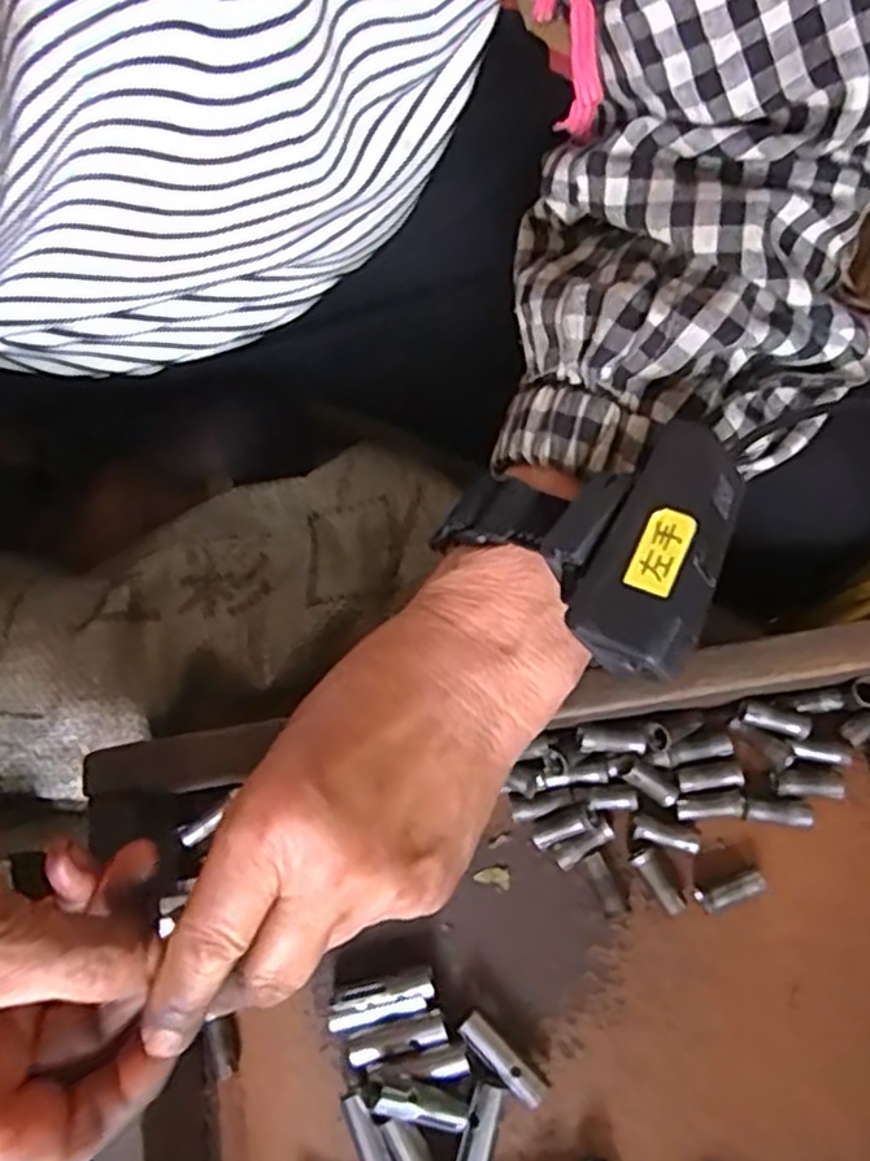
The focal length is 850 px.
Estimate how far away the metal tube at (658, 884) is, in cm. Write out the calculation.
Opposite edges: (638, 848), (683, 911)
Real size ≈ 2.9 cm
Apparent size = √((683 - 638)² + (911 - 848)²) = 77 px
Distance from the camera = focal length · real size / apparent size = 850 · 2.9 / 77 = 32.0 cm
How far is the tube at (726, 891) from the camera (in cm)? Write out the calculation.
Opposite edges: (701, 907), (764, 878)
Real size ≈ 2.6 cm
Apparent size = √((764 - 701)² + (907 - 878)²) = 69 px
Distance from the camera = focal length · real size / apparent size = 850 · 2.6 / 69 = 32.0 cm
